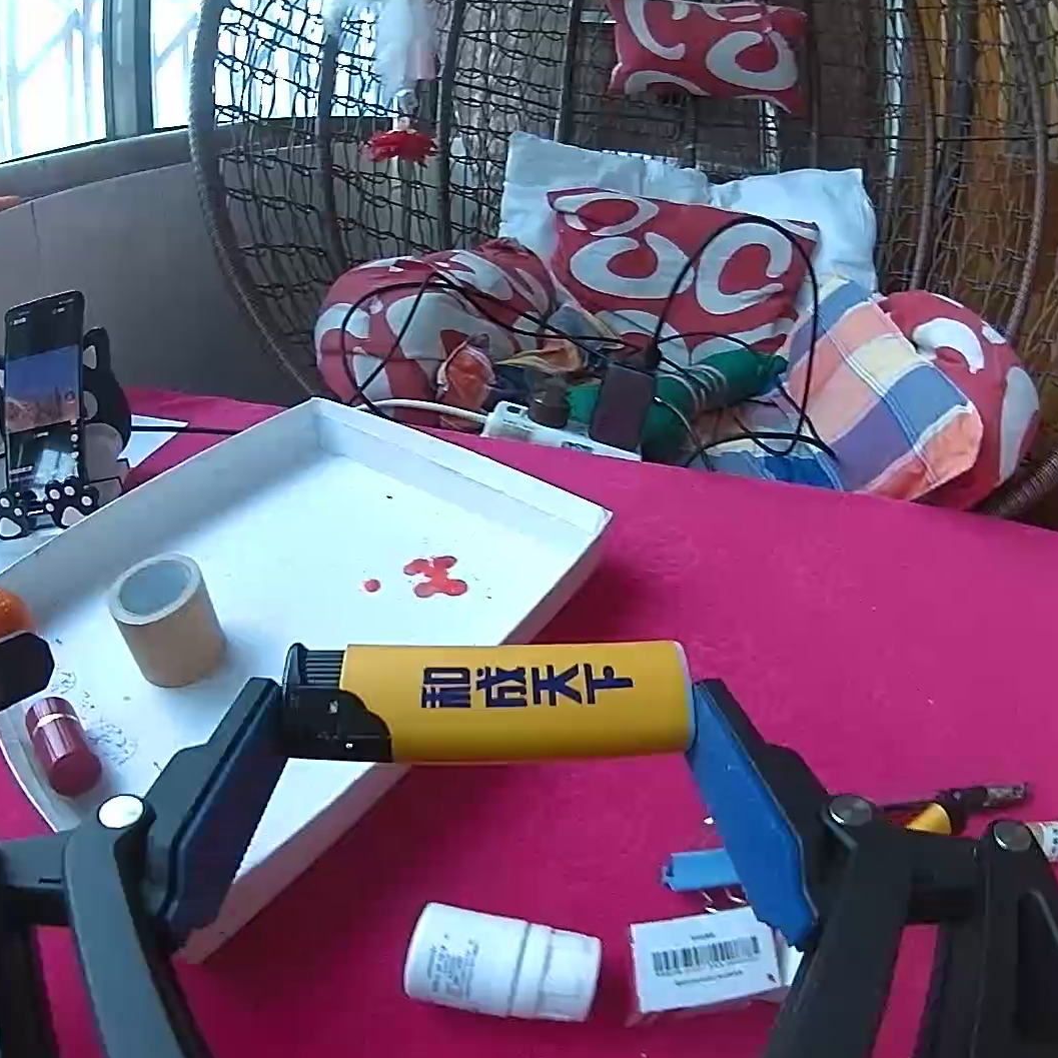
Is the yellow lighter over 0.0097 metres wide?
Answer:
Yes.
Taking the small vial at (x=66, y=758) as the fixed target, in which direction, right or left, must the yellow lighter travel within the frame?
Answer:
Left.
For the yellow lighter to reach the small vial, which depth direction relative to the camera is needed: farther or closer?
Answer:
Farther.
